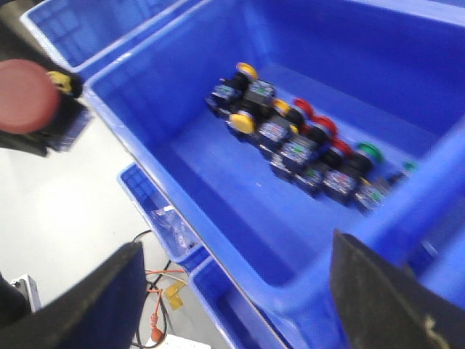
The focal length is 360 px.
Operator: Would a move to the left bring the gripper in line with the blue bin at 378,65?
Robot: no
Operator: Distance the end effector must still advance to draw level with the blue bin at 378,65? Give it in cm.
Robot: 37.5
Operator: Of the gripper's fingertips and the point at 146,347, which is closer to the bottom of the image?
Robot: the point at 146,347
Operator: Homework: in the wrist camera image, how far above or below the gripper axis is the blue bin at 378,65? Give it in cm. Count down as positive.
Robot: -3.0
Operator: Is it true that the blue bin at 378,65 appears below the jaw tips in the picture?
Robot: no
